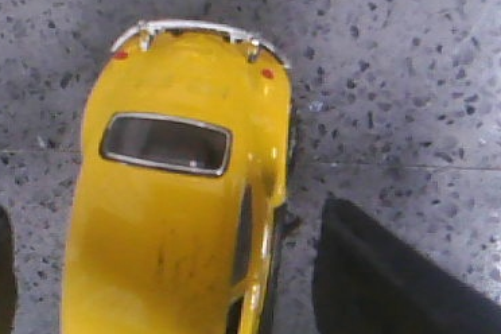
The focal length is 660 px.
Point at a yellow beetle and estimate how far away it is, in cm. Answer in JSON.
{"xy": [174, 241], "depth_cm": 12.4}
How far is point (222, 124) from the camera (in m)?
0.128
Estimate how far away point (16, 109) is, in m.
0.171
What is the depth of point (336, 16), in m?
0.146
